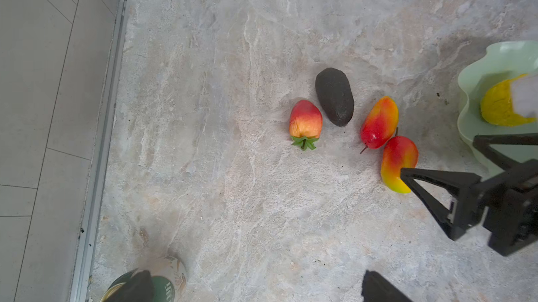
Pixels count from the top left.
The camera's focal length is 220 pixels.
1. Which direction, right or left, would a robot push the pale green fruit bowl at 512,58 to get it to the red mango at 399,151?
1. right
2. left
2. left
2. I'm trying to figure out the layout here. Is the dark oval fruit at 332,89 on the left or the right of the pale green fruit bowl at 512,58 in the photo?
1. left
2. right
1. left
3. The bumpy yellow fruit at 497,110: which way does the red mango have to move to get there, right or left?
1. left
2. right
2. right
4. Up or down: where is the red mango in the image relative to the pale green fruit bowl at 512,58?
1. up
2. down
2. down
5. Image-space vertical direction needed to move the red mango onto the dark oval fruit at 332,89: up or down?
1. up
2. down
1. up
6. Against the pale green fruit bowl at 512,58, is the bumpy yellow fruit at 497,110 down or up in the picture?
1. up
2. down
2. down
